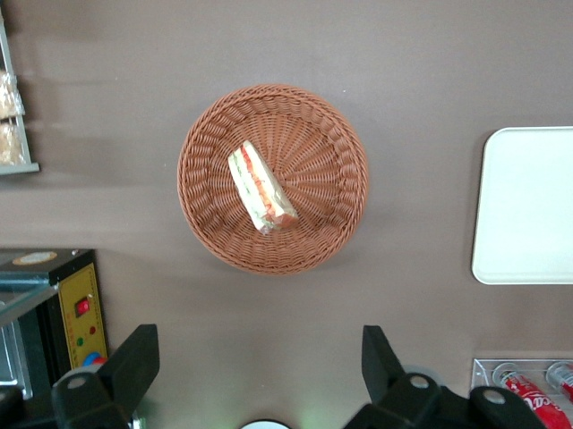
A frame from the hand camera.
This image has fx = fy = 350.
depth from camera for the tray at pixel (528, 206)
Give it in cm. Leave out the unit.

57.7

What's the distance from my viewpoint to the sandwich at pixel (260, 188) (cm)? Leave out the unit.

48.9

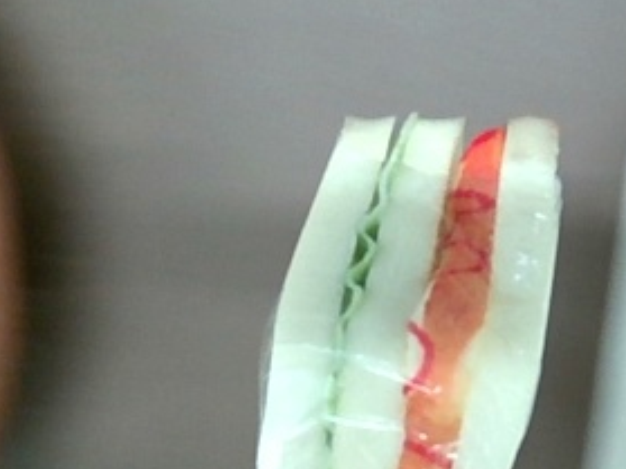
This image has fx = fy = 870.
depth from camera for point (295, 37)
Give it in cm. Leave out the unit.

30.1

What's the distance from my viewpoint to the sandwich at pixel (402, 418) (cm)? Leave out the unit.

13.2

